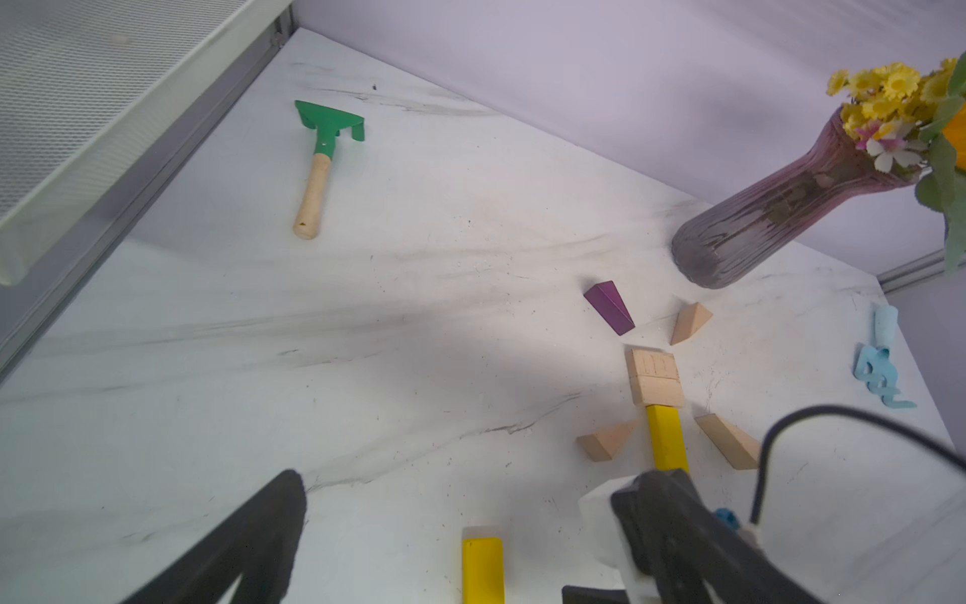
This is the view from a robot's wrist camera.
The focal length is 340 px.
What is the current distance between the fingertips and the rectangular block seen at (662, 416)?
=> approximately 33.8 cm
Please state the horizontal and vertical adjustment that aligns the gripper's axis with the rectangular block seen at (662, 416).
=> 19.9 cm to the right; 18.0 cm down
